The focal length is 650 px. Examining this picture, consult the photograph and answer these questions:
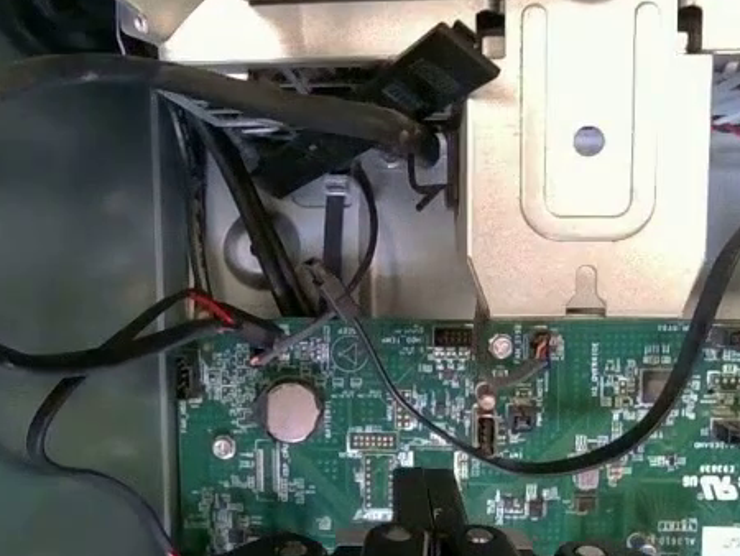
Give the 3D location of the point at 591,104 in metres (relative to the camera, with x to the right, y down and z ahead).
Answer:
(0.044, -0.034, 0.130)

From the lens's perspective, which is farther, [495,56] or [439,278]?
[439,278]

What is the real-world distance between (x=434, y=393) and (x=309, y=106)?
0.12 m

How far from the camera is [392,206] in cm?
23.0

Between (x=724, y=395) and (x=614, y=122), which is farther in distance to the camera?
(x=724, y=395)

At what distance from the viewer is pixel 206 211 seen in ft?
0.78

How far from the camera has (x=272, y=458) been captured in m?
0.22

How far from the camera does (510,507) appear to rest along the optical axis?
214mm

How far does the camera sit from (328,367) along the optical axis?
0.22m

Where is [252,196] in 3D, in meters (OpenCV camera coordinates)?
(-0.040, -0.028, 0.224)

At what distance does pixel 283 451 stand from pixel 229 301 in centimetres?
5.8

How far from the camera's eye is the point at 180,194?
0.23 meters

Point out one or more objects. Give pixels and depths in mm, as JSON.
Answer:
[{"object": "pale board sticker", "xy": [721, 542], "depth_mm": 210}, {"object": "motherboard", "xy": [638, 405], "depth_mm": 211}]

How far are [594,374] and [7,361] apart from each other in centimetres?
17.1

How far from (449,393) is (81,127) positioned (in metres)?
0.14

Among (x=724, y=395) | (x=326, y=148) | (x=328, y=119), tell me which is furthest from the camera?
(x=724, y=395)

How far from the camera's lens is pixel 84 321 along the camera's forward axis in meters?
0.17

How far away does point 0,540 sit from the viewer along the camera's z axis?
134 millimetres
